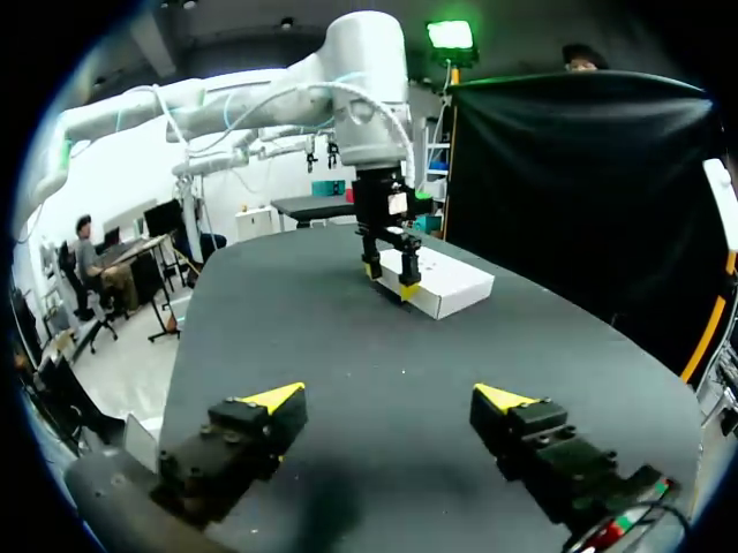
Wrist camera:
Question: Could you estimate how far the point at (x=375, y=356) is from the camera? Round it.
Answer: 28 cm

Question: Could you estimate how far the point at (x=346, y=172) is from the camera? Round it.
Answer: 311 cm

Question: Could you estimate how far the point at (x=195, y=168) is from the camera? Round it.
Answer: 106 cm

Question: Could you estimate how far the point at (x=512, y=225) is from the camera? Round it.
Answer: 86 cm

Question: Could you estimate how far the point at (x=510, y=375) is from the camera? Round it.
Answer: 25 cm

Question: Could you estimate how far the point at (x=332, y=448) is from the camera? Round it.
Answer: 17 cm

